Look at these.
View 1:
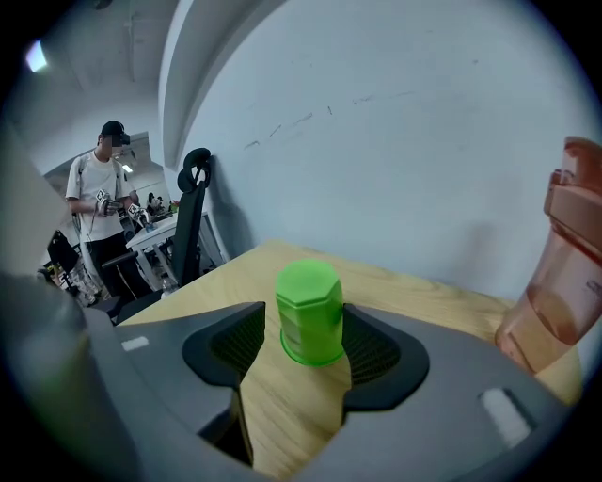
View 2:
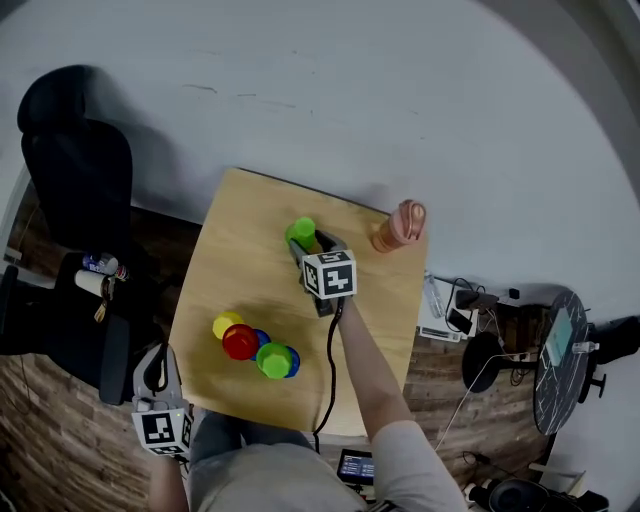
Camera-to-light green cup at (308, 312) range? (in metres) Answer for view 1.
Roughly 0.087 meters from the viewpoint.

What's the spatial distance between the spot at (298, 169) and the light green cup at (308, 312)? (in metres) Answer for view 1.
Estimated: 0.255 meters.

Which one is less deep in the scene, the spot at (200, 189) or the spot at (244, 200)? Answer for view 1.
The spot at (200, 189) is the nearer one.

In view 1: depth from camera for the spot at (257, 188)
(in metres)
Roughly 0.386 meters from the viewpoint.

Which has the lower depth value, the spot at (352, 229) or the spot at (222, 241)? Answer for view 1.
The spot at (352, 229) is nearer the lens.

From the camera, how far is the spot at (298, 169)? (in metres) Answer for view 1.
It's about 0.266 meters away.

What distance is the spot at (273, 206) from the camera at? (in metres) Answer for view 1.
I'd estimate 0.365 meters.

